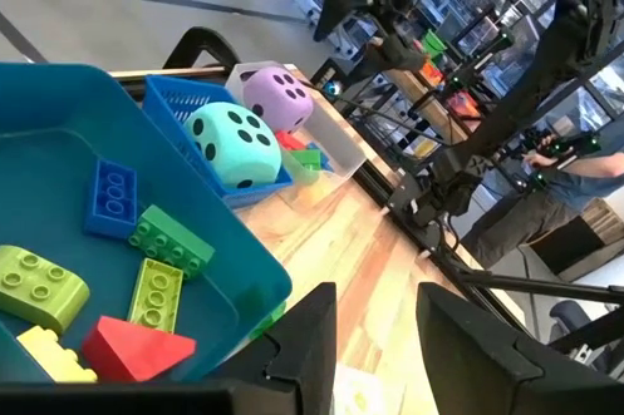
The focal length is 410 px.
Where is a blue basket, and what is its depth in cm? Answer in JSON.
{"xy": [176, 95], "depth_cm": 43.5}
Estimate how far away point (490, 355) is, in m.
0.066
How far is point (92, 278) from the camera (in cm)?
29.5
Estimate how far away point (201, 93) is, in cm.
46.1
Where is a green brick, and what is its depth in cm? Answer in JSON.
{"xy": [171, 245], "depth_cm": 33.0}
